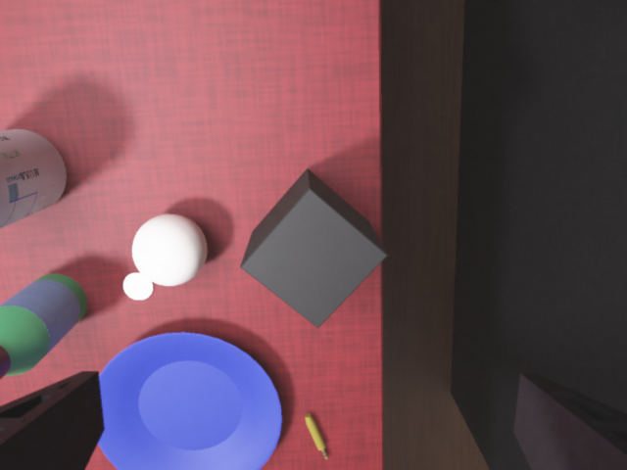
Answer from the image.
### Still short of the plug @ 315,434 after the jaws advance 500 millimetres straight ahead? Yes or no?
no

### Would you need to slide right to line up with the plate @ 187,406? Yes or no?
no

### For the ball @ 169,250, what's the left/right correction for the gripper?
4 inches to the left

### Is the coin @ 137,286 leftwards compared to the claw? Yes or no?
yes

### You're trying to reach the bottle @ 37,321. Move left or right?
left

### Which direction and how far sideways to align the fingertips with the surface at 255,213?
2 inches to the left

